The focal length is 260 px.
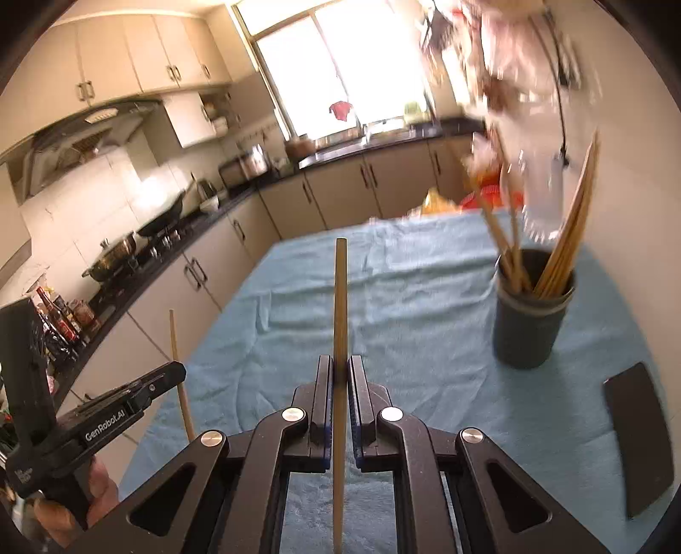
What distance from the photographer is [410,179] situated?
130.9cm

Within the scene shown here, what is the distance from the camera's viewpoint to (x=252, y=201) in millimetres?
1528

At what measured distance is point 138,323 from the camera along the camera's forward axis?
805mm

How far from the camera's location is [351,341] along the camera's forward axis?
1.094 feet

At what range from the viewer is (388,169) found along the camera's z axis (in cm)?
131.0

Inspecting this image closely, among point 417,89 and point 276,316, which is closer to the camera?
point 276,316

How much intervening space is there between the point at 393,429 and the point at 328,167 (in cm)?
152.8

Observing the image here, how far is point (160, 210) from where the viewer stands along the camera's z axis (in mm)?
1420

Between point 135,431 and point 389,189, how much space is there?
67.34 inches

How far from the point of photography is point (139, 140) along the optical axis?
117.0 centimetres

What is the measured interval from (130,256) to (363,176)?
1.298 metres

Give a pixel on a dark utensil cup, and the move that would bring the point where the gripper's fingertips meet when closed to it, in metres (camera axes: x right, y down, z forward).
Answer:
[533, 323], offset (0.167, -0.012, 0.046)

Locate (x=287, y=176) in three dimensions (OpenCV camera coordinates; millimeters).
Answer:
(-297, -729, 1477)

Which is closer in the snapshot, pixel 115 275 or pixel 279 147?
pixel 115 275

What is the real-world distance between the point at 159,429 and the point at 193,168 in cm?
201.0

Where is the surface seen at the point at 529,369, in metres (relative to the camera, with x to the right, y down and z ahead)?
(0.202, 0.078, 0.209)

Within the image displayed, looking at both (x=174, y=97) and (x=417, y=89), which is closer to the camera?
(x=174, y=97)

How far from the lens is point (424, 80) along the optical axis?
4.076ft
